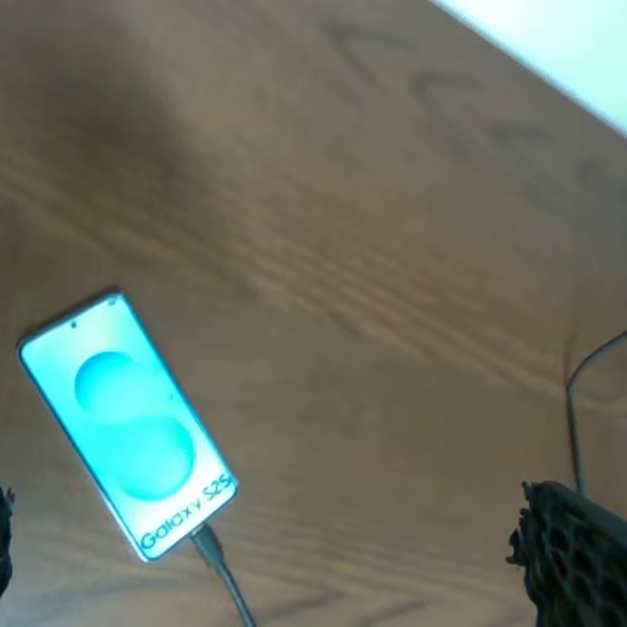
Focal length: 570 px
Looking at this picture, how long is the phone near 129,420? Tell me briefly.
Around 5.7 inches long.
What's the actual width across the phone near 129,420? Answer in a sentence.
I'd put it at 2.6 inches.
